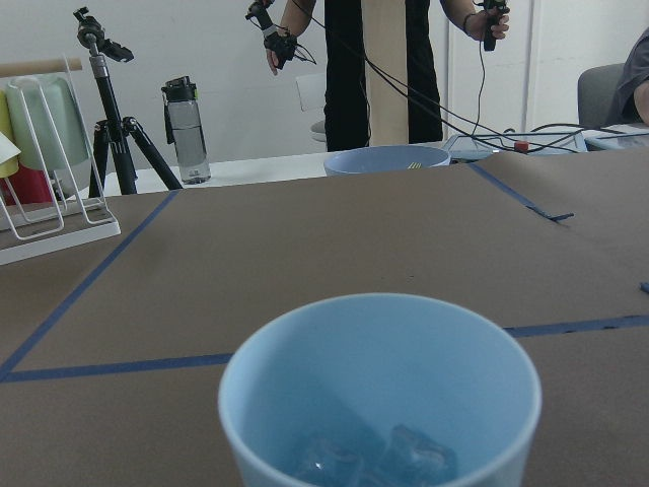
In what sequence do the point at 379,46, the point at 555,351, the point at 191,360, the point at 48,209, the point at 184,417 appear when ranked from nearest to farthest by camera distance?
the point at 184,417, the point at 555,351, the point at 191,360, the point at 48,209, the point at 379,46

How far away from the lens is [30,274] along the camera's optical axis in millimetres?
416

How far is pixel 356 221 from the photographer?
471 millimetres

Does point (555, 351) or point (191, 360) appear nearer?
point (555, 351)

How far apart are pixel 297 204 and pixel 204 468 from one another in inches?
14.27

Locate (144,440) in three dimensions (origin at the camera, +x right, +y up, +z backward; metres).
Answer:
(-0.085, -0.092, -0.222)

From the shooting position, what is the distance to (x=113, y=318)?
33.2 centimetres

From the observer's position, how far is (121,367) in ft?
0.91

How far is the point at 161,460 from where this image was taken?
21.0 cm

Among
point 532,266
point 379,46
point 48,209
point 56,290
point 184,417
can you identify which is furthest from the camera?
point 379,46

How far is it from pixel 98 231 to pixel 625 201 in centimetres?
52.4

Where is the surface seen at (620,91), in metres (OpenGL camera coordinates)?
(0.855, 0.448, -1.361)

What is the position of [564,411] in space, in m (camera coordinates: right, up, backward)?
(0.110, -0.076, -0.215)

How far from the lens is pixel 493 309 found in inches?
11.80

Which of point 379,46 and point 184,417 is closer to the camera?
point 184,417

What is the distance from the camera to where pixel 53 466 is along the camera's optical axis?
21.2 centimetres

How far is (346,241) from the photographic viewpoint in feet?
1.39

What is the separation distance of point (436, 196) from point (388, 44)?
2.428 ft

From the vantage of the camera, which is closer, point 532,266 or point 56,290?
point 532,266

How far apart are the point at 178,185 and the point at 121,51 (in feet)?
0.78

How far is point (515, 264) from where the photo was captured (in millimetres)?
355

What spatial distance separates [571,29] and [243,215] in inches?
98.13

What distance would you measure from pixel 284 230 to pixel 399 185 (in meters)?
0.18
